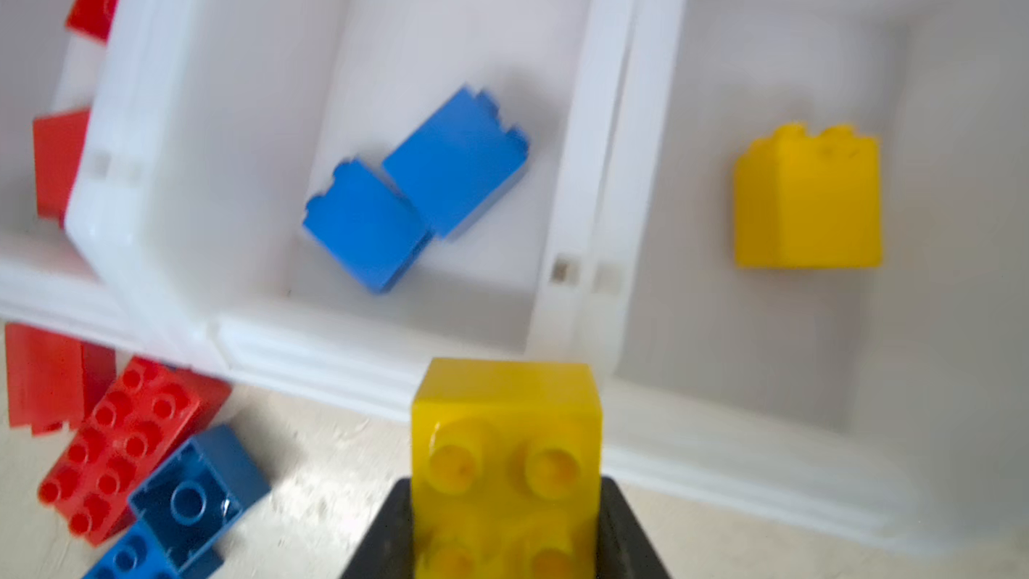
<question>Suppose a person claims the small blue plastic brick at (461, 160) is farther from the lens than the yellow lego at (505, 420). Is that person right or wrong?
[A] right
[B] wrong</question>
<answer>A</answer>
<question>If the camera may only move in a straight line, which of the small blue plastic brick at (461, 160) or the yellow lego at (505, 420) is the shorter trip to bump?
[A] the yellow lego
[B] the small blue plastic brick</question>
<answer>A</answer>
